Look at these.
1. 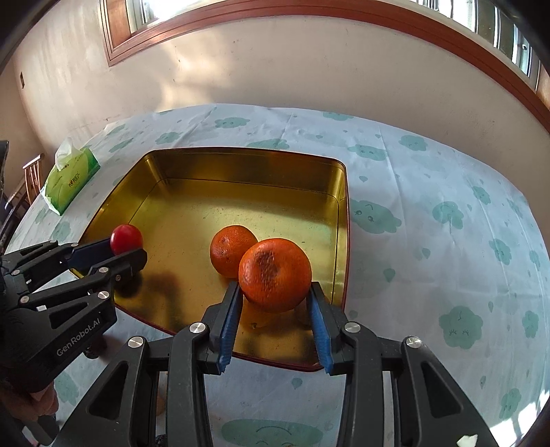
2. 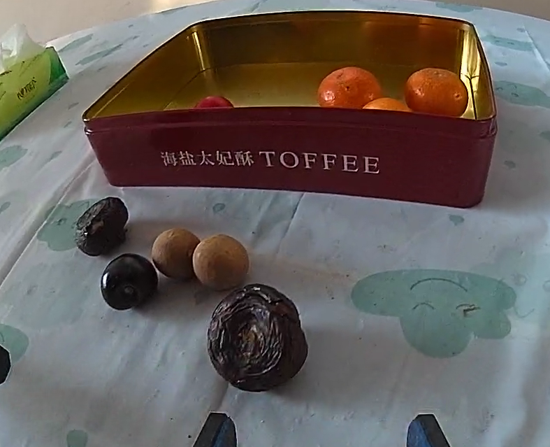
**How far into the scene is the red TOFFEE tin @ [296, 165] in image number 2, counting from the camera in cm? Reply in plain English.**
The red TOFFEE tin @ [296, 165] in image number 2 has a depth from the camera of 22.1 centimeters.

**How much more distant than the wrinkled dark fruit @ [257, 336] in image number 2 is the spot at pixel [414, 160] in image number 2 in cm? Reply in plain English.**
Measured from the camera, the spot at pixel [414, 160] in image number 2 sits behind the wrinkled dark fruit @ [257, 336] in image number 2 by 5.4 centimeters.

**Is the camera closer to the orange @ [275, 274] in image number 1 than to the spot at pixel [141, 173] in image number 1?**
yes

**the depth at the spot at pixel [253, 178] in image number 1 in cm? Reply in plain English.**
The spot at pixel [253, 178] in image number 1 lies at roughly 23.2 centimeters from the camera.

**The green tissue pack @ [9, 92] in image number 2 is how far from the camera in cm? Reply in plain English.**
The depth of the green tissue pack @ [9, 92] in image number 2 is 39.7 centimeters.

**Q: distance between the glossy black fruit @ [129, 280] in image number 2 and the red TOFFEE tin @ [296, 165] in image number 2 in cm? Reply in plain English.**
The estimated distance from the red TOFFEE tin @ [296, 165] in image number 2 to the glossy black fruit @ [129, 280] in image number 2 is 10.0 centimeters.

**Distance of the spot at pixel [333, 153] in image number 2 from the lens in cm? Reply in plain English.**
The image puts the spot at pixel [333, 153] in image number 2 at a depth of 21.0 centimeters.

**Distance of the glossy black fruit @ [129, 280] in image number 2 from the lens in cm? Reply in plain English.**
The glossy black fruit @ [129, 280] in image number 2 appears at a camera distance of 18.2 centimeters.

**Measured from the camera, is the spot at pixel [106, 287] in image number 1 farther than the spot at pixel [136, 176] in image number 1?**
no

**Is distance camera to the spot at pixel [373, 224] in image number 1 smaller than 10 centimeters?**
no

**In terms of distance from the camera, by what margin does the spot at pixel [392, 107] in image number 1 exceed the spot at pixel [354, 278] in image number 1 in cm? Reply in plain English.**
The spot at pixel [392, 107] in image number 1 is farther from the camera than the spot at pixel [354, 278] in image number 1 by 21.4 centimeters.

